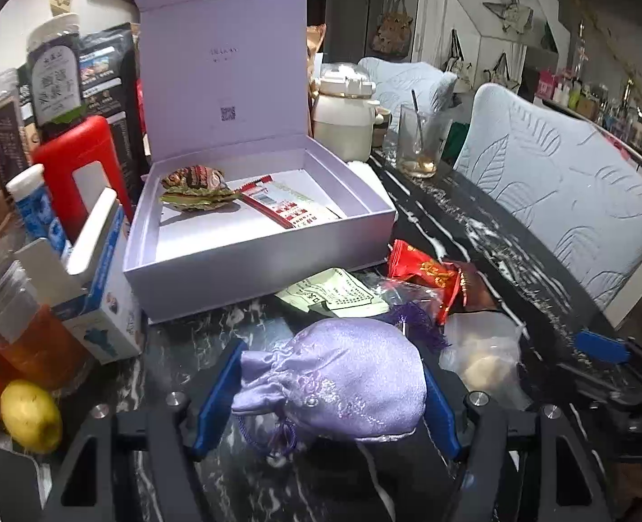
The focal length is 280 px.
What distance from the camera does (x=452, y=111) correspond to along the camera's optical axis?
70.17 inches

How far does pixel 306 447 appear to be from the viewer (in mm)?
136

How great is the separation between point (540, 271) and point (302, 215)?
301 millimetres

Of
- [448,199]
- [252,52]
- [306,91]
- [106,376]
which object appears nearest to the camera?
[106,376]

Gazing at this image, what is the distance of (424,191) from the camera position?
0.384 m

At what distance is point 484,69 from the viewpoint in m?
1.607

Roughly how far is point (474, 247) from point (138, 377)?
0.354 m

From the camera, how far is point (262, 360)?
93 millimetres

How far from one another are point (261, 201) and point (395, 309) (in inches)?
7.88

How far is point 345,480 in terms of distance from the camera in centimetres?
12.1

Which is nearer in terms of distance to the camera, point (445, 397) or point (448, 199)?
point (445, 397)

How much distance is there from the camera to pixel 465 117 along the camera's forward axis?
6.074 feet

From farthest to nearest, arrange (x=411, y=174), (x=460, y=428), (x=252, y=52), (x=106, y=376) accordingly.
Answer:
1. (x=411, y=174)
2. (x=252, y=52)
3. (x=106, y=376)
4. (x=460, y=428)

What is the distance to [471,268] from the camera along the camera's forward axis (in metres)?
0.247

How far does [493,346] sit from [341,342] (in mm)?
152

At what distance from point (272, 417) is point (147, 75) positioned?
15.19 inches

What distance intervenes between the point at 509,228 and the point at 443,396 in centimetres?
36.1

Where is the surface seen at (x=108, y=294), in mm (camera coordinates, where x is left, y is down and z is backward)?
(143, 21, -145)

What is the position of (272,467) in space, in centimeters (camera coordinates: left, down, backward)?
(2.8, 11.9, -12.6)

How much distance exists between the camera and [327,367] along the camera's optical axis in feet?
0.278

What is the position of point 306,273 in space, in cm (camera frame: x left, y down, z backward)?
(1.2, 1.0, -22.6)

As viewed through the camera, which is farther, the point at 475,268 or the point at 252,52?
the point at 252,52

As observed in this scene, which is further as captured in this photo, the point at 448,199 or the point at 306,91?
the point at 448,199
